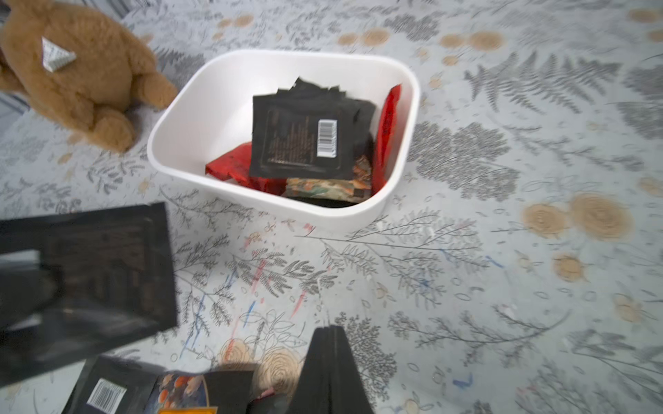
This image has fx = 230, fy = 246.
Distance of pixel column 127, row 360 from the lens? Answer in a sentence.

Measured from the camera, pixel column 127, row 360 is 206 mm away.

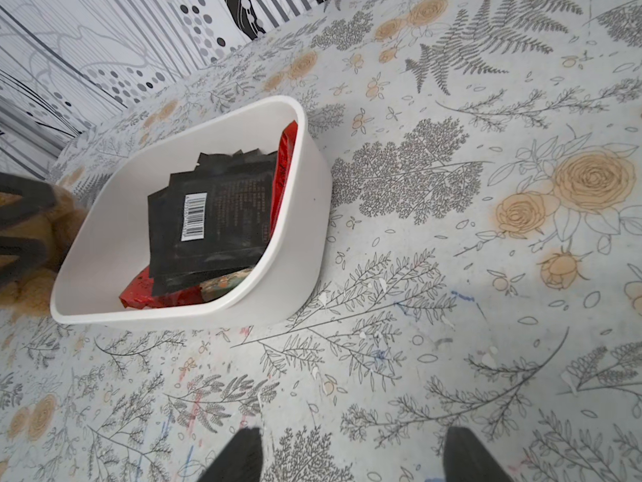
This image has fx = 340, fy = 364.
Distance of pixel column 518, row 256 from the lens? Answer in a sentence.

Measured from the camera, pixel column 518, row 256 is 186 mm away.

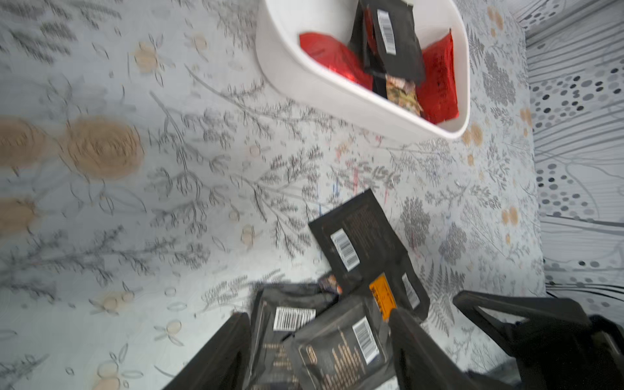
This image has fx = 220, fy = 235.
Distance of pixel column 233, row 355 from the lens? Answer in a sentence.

Measured from the camera, pixel column 233, row 355 is 78 mm away.

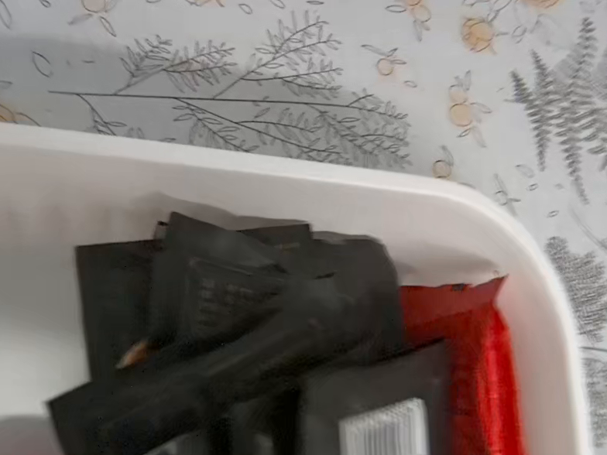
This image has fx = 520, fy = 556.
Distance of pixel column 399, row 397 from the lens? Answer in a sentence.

Measured from the camera, pixel column 399, row 397 is 158 mm away.

